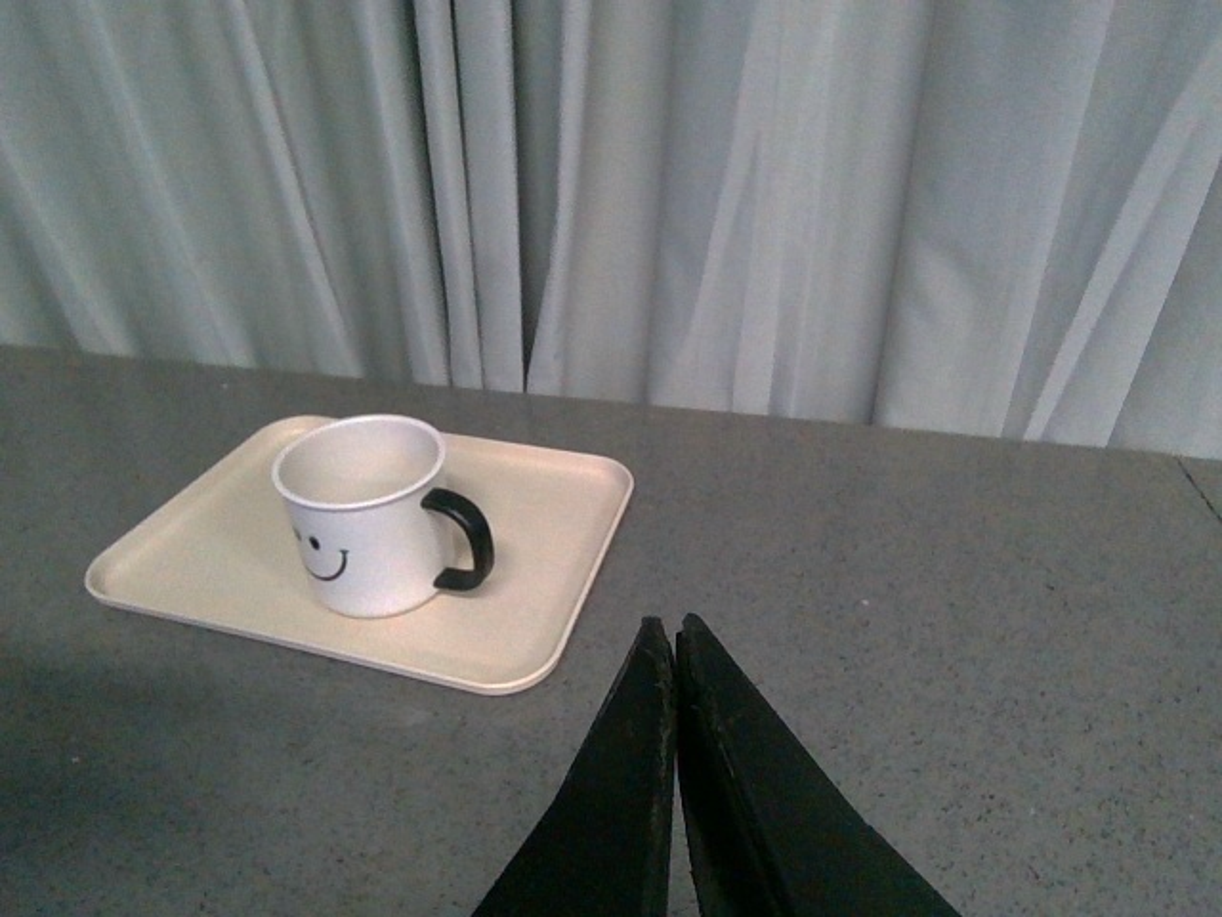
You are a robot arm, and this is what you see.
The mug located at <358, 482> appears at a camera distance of 47 cm.
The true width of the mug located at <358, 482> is 8 cm.
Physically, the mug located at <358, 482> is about 12 cm in length.
